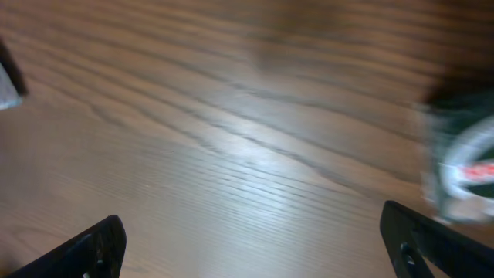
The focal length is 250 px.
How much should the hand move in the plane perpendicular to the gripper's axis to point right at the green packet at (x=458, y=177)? right: 10.2 cm, up: 0.5 cm
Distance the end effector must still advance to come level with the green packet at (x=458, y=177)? 2.8 cm
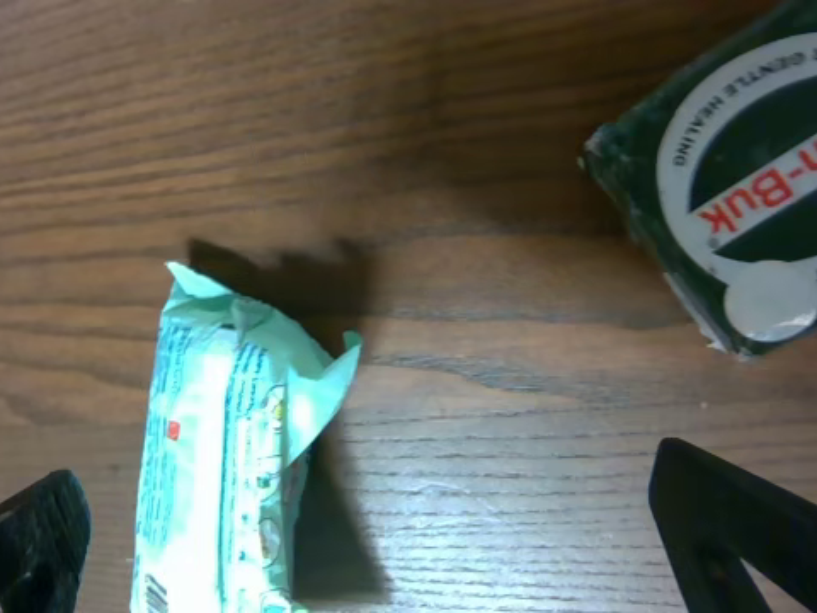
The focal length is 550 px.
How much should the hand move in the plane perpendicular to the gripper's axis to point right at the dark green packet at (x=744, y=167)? right: 8.6 cm, up: 4.9 cm
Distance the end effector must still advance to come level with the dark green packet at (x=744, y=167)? 5.0 cm
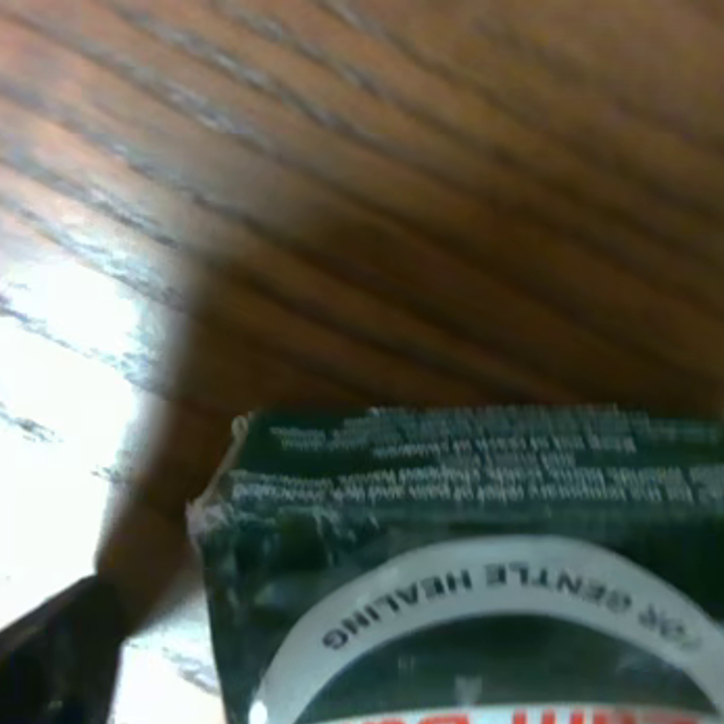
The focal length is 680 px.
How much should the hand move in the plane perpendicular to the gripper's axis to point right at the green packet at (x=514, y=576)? right: 1.1 cm, up: 2.5 cm
